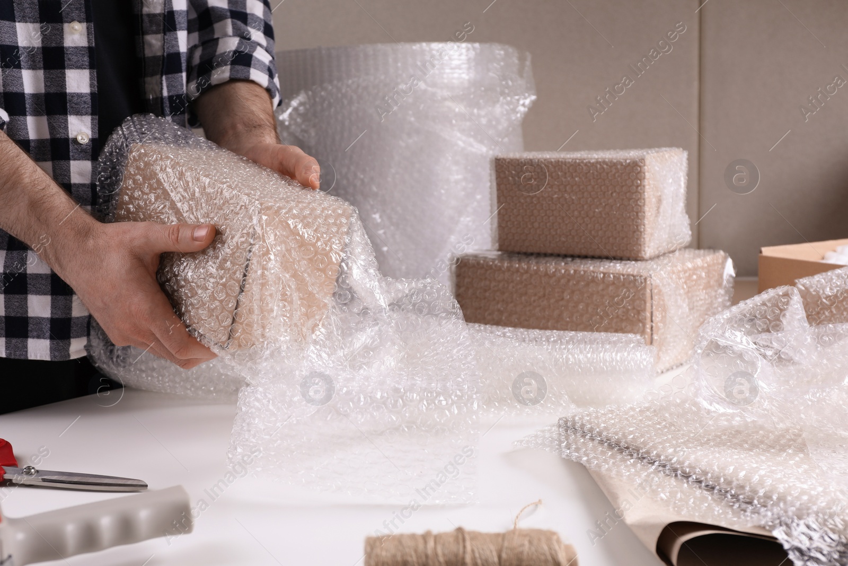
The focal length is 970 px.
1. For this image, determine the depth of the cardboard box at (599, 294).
Approximately 43.6 in.
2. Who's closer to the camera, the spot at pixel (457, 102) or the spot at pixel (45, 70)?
The spot at pixel (45, 70), by the look of it.
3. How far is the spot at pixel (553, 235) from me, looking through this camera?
It's roughly 45.5 in from the lens.
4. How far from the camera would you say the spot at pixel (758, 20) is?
Maybe 59.5 in.
